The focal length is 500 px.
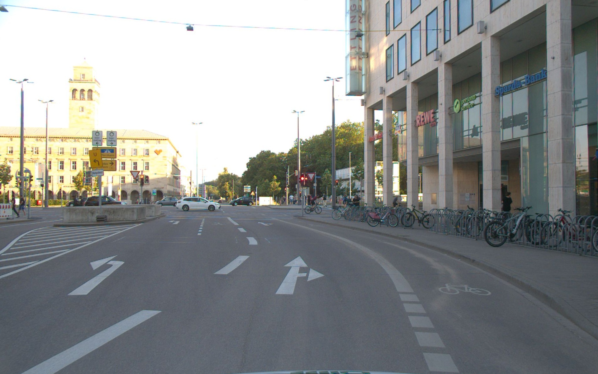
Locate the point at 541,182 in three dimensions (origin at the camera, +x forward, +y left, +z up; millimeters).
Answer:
(26376, -12462, 80)

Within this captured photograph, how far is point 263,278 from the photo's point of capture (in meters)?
8.63

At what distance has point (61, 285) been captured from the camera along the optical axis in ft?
25.1

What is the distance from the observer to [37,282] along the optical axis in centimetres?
792

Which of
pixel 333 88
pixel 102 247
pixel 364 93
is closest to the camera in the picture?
pixel 102 247

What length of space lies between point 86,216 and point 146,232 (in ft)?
29.3

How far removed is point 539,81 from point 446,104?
8.56 m

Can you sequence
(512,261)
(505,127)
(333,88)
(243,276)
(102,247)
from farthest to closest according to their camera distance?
(333,88)
(505,127)
(102,247)
(512,261)
(243,276)

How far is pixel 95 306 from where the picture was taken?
21.0 feet

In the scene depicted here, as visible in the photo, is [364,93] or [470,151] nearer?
[470,151]

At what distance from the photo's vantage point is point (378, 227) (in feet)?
77.8

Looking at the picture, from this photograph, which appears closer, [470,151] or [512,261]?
[512,261]

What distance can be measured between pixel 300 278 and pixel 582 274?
16.7 ft

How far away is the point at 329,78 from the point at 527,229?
1827 inches

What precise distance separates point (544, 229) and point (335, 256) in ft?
22.1

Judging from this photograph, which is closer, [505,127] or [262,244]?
[262,244]

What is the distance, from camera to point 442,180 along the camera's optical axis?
30.3 meters

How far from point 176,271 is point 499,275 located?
6037 millimetres

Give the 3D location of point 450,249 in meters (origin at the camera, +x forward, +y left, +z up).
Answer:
(13.31, -3.88, -1.65)

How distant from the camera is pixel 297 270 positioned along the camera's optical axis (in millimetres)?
9548

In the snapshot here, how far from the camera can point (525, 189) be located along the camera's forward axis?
27775mm

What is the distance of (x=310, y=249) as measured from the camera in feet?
45.2

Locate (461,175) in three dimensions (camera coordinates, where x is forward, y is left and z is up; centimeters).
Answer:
(4121, -1290, 69)
